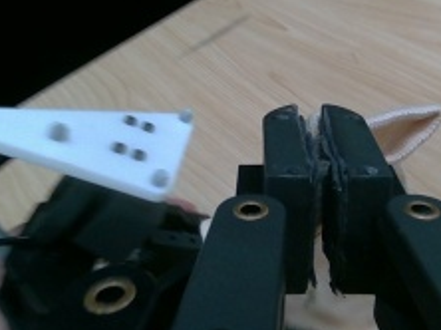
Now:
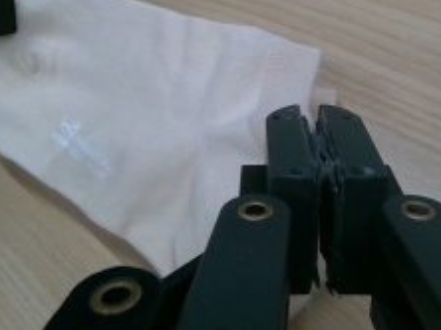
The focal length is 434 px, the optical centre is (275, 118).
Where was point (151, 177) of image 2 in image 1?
out of view
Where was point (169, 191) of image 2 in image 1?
out of view
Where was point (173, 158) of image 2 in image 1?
out of view
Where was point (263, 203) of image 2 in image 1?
on the gripper
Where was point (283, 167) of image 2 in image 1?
on the gripper
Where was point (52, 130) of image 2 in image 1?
out of view
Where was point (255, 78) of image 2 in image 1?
out of view
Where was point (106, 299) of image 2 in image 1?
on the gripper
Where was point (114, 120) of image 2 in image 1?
out of view
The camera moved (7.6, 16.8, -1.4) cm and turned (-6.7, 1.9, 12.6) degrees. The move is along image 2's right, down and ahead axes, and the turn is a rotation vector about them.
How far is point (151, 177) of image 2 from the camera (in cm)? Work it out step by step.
Same point in image 1: out of view, so can't triangulate
Depth ≈ 14.9 cm
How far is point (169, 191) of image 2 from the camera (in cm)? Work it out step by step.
Same point in image 1: out of view, so can't triangulate
Depth ≈ 14.2 cm
